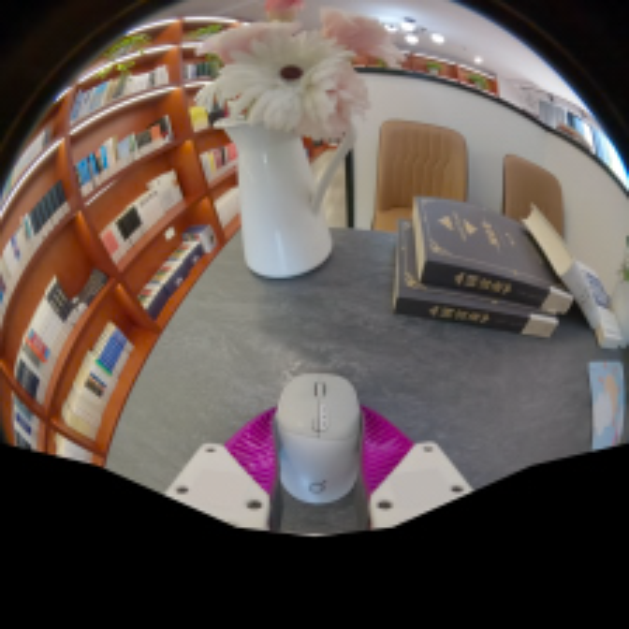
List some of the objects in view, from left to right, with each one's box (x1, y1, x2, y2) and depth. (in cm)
black hardcover book: [115, 205, 140, 239]; 95.7 cm
white pitcher vase: [216, 118, 357, 278]; 27.6 cm
tan leather chair: [373, 121, 466, 233]; 83.8 cm
black hardcover book: [393, 222, 559, 337]; 23.7 cm
black hardcover book: [413, 197, 573, 314]; 22.9 cm

